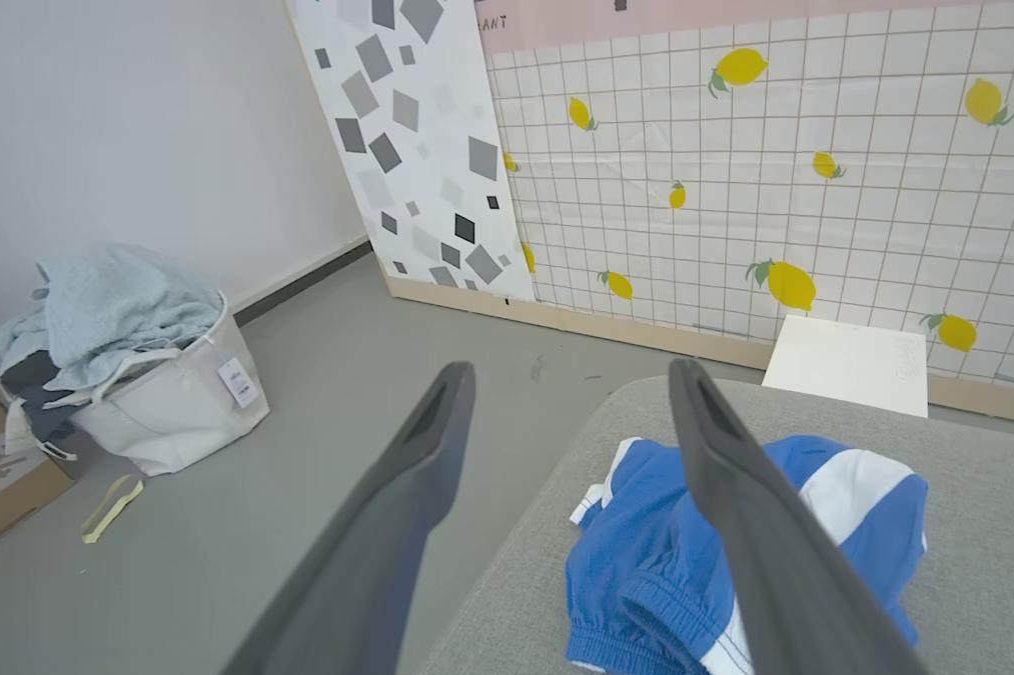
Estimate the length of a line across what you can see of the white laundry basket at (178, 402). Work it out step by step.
Actual size ≈ 22.9 cm
Edges: (153, 367), (215, 451)
Size in the image = √((215 − 153)² + (451 − 367)²) = 104 px
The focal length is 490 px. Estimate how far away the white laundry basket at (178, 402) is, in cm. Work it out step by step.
Depth = focal length × actual size ÷ size in the image = 490 × 22.9 ÷ 104 = 107.9 cm
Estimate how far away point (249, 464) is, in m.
1.046
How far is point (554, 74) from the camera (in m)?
0.886
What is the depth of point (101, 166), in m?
1.199
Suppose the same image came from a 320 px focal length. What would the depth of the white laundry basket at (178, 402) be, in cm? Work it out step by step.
Depth = focal length × actual size ÷ size in the image = 320 × 22.9 ÷ 104 = 70.5 cm
